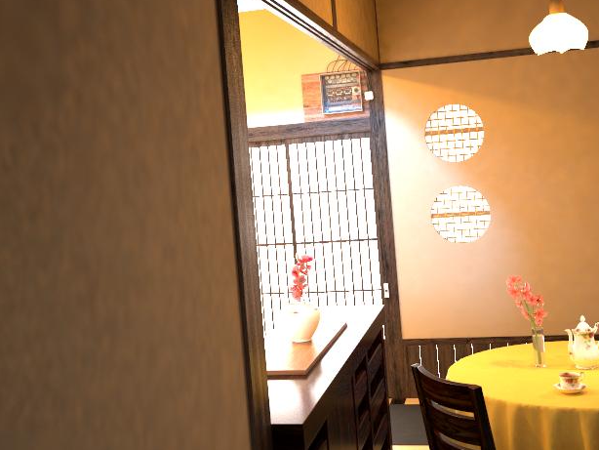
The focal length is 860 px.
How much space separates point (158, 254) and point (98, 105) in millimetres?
420

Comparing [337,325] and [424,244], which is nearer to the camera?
[337,325]

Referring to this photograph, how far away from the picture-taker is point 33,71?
148 centimetres

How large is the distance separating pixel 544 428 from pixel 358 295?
4.64 m

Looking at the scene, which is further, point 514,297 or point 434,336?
point 434,336

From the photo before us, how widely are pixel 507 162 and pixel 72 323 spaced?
5.10 meters

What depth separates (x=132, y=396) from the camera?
181 centimetres

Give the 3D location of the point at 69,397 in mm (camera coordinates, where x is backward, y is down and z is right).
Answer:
(-1550, 308, -411)

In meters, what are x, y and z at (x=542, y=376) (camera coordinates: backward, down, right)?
(-4.23, 0.72, 1.16)

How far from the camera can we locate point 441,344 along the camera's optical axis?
646 centimetres

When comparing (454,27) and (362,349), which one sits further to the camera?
(454,27)

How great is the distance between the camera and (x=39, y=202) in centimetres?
148

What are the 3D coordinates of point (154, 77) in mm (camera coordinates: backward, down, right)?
(-2025, -350, -344)

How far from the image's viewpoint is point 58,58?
1564 mm

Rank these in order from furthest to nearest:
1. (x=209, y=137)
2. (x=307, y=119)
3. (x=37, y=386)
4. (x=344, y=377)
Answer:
1. (x=307, y=119)
2. (x=344, y=377)
3. (x=209, y=137)
4. (x=37, y=386)

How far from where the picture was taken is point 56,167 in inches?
60.6

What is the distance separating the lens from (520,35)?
20.2 feet

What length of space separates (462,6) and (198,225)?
449 cm

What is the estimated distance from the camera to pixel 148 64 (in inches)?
78.6

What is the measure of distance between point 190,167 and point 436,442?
1.83 meters

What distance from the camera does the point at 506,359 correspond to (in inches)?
181

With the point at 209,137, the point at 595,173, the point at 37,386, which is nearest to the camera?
the point at 37,386

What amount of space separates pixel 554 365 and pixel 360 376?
103 centimetres
